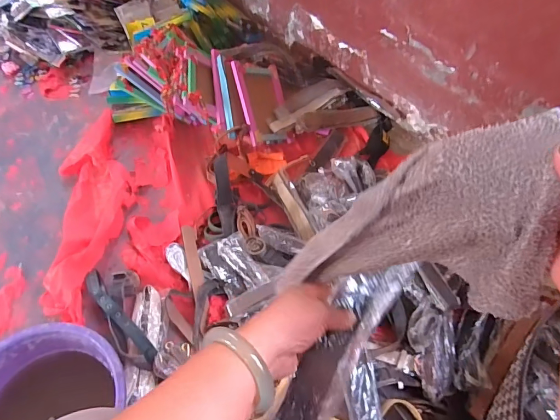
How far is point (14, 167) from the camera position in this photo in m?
1.082

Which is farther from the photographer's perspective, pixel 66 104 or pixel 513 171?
pixel 66 104

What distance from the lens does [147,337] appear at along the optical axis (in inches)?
31.26

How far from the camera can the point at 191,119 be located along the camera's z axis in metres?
1.166

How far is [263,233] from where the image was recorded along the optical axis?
0.852 metres

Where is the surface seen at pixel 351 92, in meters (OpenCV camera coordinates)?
(0.213, -0.352, 1.210)

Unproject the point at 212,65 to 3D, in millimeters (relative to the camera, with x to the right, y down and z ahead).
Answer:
(-180, -383, 1060)

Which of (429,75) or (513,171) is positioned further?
(429,75)

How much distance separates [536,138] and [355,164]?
1.957 feet

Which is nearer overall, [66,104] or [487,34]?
[487,34]

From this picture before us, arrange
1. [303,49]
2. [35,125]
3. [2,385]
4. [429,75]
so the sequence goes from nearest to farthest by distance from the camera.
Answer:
[2,385] → [429,75] → [35,125] → [303,49]

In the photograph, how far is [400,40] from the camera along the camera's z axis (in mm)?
1014

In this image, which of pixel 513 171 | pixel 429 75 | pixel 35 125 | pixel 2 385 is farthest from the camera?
pixel 35 125

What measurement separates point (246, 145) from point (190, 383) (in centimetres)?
84.0

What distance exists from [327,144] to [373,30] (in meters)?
0.315

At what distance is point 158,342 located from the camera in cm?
79.9

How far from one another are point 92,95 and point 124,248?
0.593 meters

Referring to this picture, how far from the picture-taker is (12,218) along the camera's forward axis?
972mm

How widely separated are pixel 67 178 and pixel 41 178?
0.088 metres

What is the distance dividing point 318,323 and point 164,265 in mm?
635

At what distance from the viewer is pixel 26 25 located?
125.1 centimetres

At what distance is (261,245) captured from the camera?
858mm

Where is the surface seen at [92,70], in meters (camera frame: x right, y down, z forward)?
(-0.618, -0.460, 1.307)
